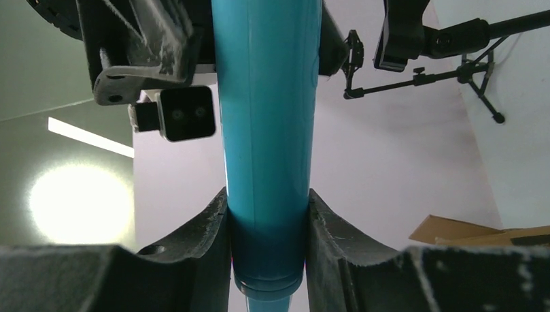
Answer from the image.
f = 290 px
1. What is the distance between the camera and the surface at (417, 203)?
72.4 cm
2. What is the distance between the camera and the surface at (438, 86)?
77.0 cm
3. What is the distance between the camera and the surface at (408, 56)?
21.5 cm
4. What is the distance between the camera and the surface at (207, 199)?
83.0 cm
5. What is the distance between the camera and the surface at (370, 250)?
7.2 cm
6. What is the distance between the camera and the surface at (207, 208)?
11.3 cm
